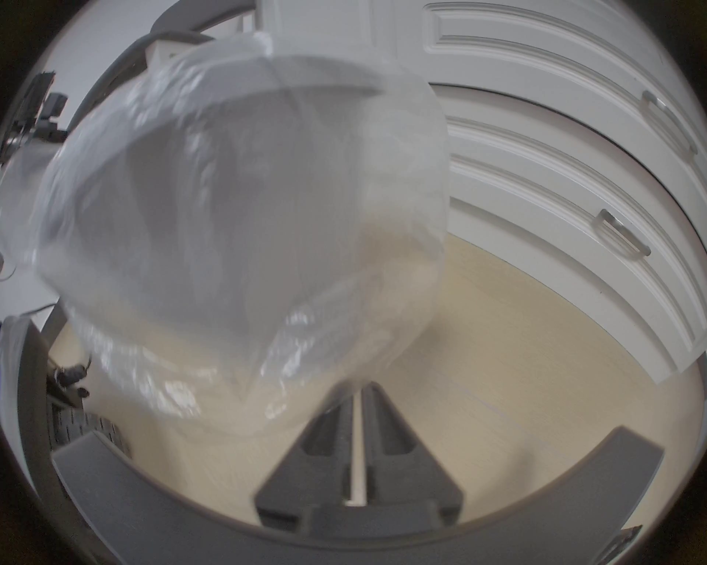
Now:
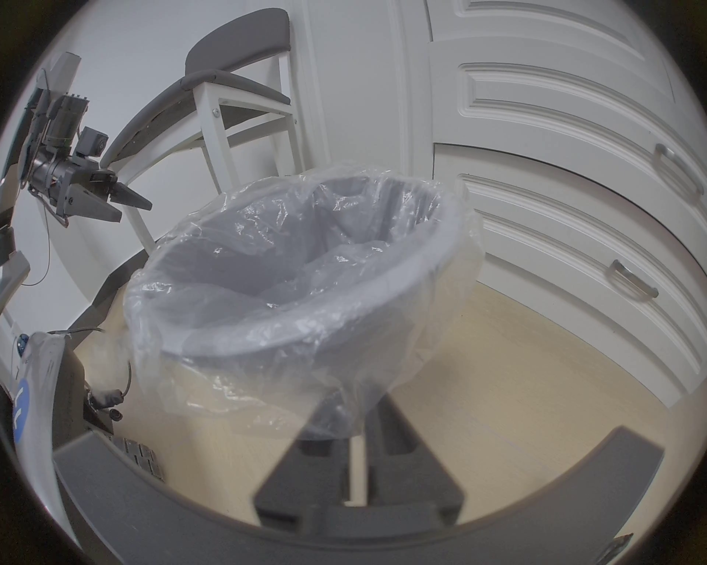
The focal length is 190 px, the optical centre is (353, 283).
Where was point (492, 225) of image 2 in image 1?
[467, 169]
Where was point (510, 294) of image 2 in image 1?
[487, 247]
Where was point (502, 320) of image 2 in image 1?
[478, 273]
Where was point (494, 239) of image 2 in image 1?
[469, 185]
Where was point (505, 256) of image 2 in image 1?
[481, 203]
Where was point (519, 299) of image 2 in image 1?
[497, 254]
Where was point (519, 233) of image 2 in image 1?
[496, 178]
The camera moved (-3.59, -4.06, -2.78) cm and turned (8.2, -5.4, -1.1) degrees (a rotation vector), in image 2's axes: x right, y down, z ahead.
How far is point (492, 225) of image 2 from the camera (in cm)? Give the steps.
Match in image 1: (467, 169)
Lens distortion: too large to triangulate
Depth by eye: about 28.6 cm
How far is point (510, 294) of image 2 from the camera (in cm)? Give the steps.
Match in image 1: (487, 247)
Lens distortion: too large to triangulate
Depth by eye: about 32.0 cm
